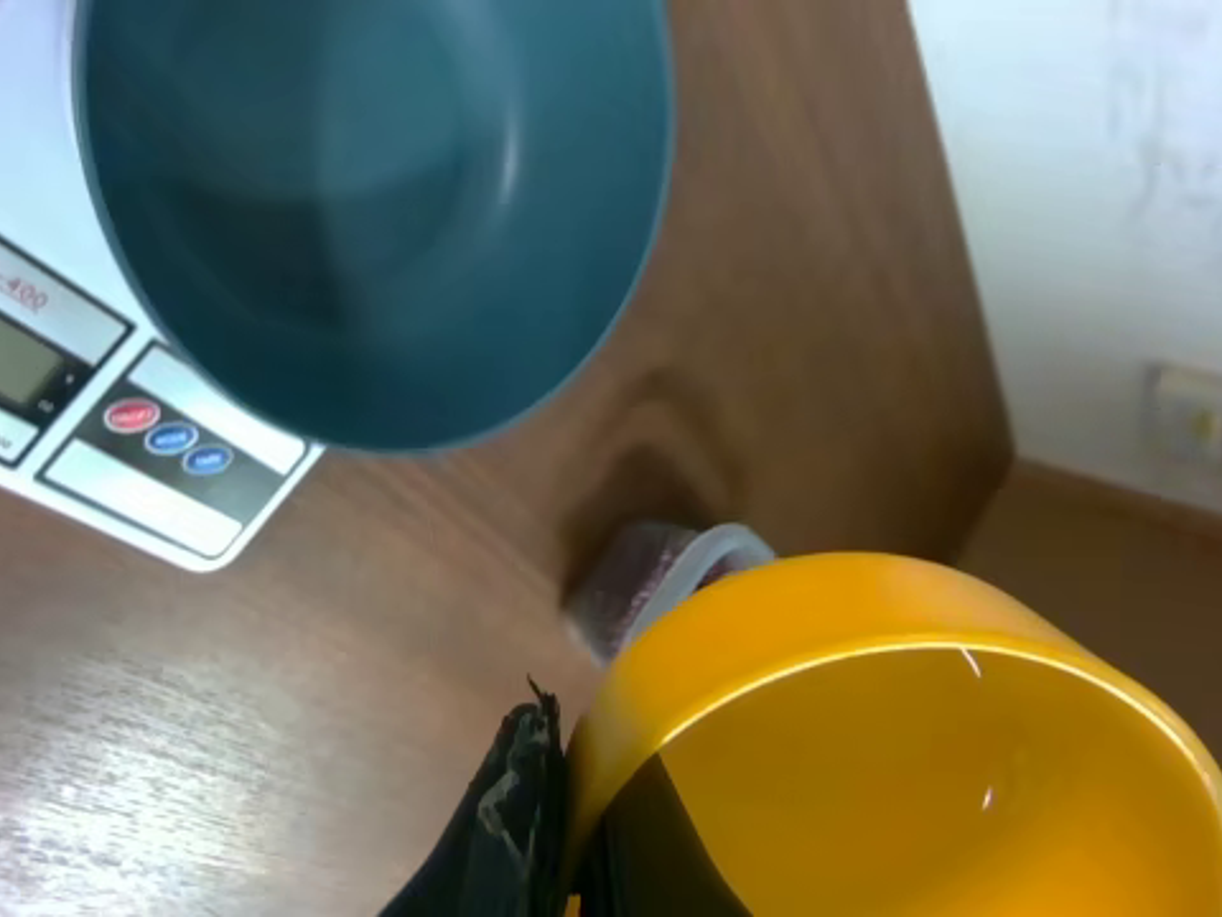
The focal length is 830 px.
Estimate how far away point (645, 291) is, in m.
0.429
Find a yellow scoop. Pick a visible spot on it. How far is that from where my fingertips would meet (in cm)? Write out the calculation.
Where the fingertips would meet: at (584, 752), depth ≈ 9.5 cm
Yellow scoop: at (927, 767), depth ≈ 10.3 cm
Forward = object depth − fingertip depth = 10.3 − 9.5 = 0.8 cm
Right of the fingertips ≈ 4.3 cm
Down from the fingertips ≈ 0.5 cm
Straight-line distance = √(forward² + right² + down²) = √(0.8² + 4.3² + 0.5²) = 4.4 cm
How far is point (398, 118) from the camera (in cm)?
26.9
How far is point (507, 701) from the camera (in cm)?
45.9
